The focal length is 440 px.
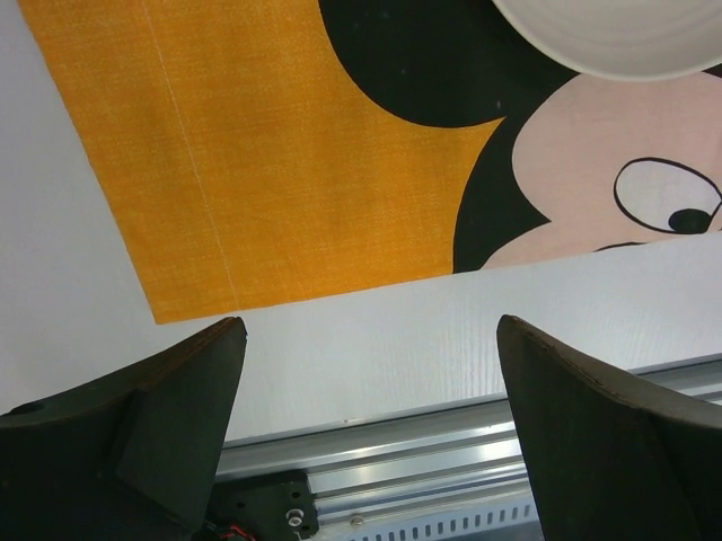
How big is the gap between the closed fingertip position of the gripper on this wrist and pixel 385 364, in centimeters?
14.4

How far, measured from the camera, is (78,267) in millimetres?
228

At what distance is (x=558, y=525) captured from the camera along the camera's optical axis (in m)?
0.10

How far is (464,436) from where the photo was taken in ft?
1.08

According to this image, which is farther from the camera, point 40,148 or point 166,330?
point 166,330

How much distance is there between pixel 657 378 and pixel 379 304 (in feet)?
0.76

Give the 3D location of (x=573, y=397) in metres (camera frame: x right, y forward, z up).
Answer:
(0.044, 0.093, -0.027)

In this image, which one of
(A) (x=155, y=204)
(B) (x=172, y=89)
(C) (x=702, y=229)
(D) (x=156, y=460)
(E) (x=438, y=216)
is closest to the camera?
(D) (x=156, y=460)

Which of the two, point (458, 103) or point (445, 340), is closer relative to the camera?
point (458, 103)

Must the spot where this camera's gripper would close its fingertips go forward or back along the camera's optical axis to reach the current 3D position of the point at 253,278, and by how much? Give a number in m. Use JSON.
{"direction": "forward", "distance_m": 0.094}

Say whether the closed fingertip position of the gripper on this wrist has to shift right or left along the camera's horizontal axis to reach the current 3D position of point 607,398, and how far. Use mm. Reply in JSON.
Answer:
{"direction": "right", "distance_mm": 43}

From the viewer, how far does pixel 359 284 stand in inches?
10.03

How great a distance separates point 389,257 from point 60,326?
18.8cm

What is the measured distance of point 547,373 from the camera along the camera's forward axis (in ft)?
0.35

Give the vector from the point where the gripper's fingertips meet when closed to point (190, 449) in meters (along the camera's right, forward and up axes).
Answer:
(-0.044, -0.043, -0.024)

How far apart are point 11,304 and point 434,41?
0.838 feet

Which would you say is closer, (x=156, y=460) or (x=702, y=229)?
(x=156, y=460)

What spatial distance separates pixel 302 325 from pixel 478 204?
123 millimetres

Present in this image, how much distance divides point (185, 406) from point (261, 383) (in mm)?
183

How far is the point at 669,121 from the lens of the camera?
23.3cm

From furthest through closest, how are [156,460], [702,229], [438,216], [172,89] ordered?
[702,229], [438,216], [172,89], [156,460]

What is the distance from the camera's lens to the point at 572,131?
22.8cm

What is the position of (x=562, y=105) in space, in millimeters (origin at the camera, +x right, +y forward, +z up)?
(99, 221, 84)

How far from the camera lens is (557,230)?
25.5 cm

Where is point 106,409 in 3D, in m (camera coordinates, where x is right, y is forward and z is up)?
(-0.044, 0.074, -0.024)

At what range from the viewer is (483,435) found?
332 mm
